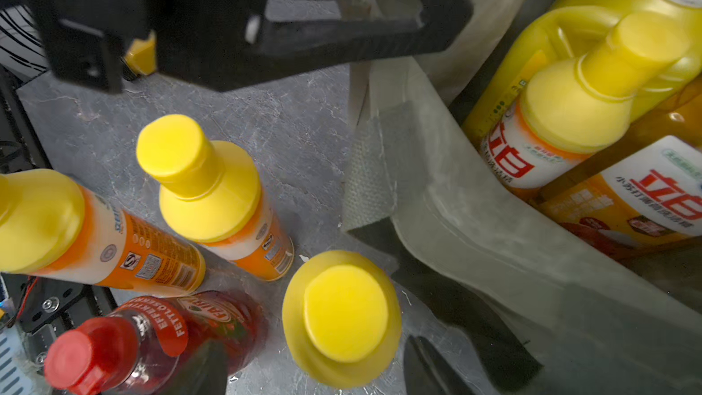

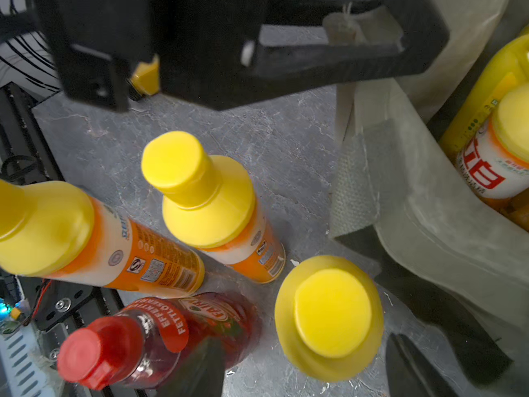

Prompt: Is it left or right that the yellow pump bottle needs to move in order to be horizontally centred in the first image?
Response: Right.

